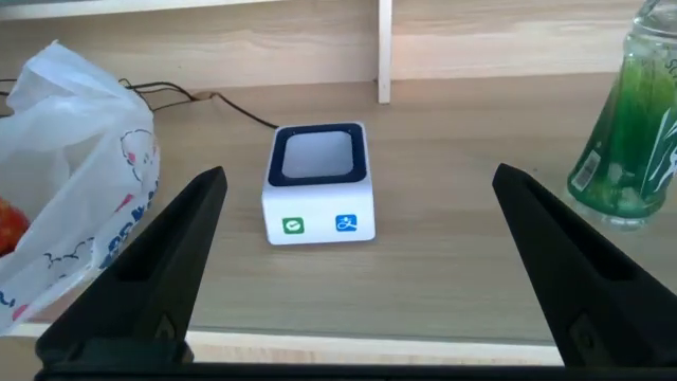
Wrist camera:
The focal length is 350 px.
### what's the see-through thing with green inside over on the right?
it looks like a clear bottle with something green in it.

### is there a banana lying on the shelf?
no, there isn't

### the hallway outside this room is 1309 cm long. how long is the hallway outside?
1309 cm

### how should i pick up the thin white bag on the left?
gather it gently from the top so it doesn't tear or spill what's inside.

### Find the depth of the white barcode scanner at pixel (319, 185).
11.3 inches.

